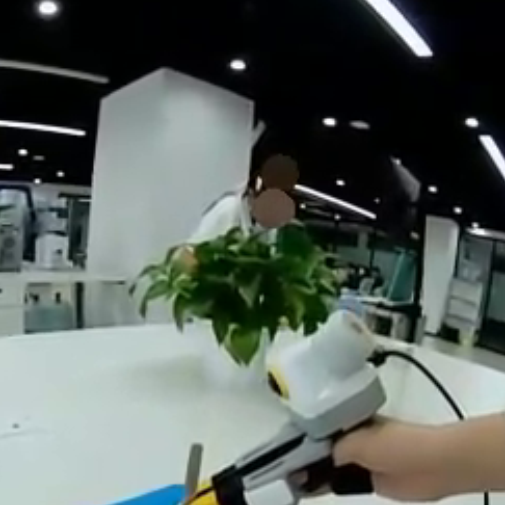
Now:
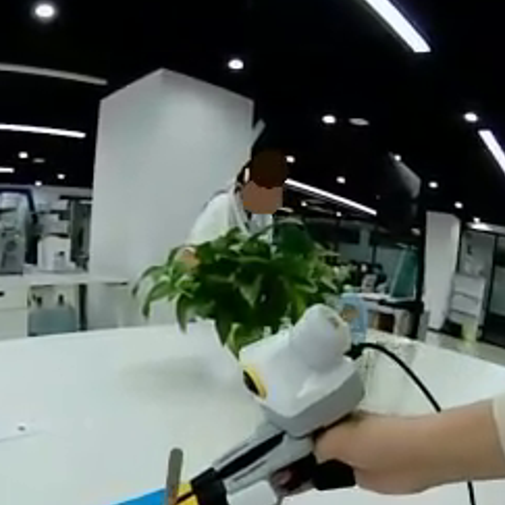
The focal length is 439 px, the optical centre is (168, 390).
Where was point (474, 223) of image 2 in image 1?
[473, 228]
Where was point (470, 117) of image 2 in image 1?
[471, 122]
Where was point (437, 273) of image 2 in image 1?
[435, 277]
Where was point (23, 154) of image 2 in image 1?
[23, 151]
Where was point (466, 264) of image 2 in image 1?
[464, 269]
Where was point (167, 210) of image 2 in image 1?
[166, 210]
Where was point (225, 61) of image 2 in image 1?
[227, 61]
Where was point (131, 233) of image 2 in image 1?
[129, 232]
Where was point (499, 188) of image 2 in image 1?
[499, 193]
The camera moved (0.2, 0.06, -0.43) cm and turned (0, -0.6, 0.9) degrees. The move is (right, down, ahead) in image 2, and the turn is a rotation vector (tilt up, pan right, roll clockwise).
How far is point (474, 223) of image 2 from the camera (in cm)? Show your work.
In image 1: (473, 228)
Lens distortion: too large to triangulate
Depth by eye ≈ 470.7 cm
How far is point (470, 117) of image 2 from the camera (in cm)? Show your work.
In image 1: (471, 122)
Lens distortion: too large to triangulate
Depth by eye ≈ 237.6 cm
